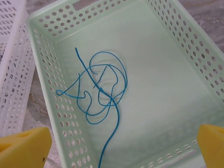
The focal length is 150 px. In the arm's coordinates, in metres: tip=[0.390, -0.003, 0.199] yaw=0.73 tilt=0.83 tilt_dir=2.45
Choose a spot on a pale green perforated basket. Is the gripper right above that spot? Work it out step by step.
Pale green perforated basket: pixel (198, 50)
Going straight down, the gripper lands at: (140, 133)
Gap right in the image ≈ 0.104 m
Gap up in the image ≈ 0.125 m
Image right, in the arm's axes = (cos(yaw), sin(yaw)) = (cos(0.73), sin(0.73)) = (0.745, 0.667)
Image up, in the arm's axes = (-sin(yaw), cos(yaw)) = (-0.667, 0.745)
Move = gap right · image right + gap up · image up = 0.104 · (0.745, 0.667) + 0.125 · (-0.667, 0.745) = (-0.006, 0.162) m
Goal = tip + move = (0.390, -0.003) + (-0.006, 0.162) = (0.384, 0.159) m
Distance to move = √((-0.006)² + 0.162²) = 0.162 m
Lined up (within 0.02 m)? 0.162 ≥ 0.02, so no
